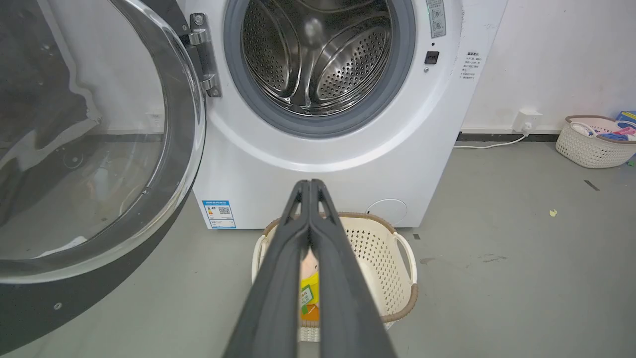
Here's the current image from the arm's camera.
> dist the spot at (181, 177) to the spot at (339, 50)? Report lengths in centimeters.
It's about 63.1 centimeters.
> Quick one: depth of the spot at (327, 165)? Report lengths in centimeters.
56.7 centimeters or so.
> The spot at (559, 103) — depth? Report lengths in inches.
Close to 40.9 inches.
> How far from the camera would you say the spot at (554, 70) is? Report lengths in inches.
Maybe 37.5 inches.
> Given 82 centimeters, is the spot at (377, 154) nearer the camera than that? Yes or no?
yes
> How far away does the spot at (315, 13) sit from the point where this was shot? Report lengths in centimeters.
Roughly 68.7 centimeters from the viewpoint.
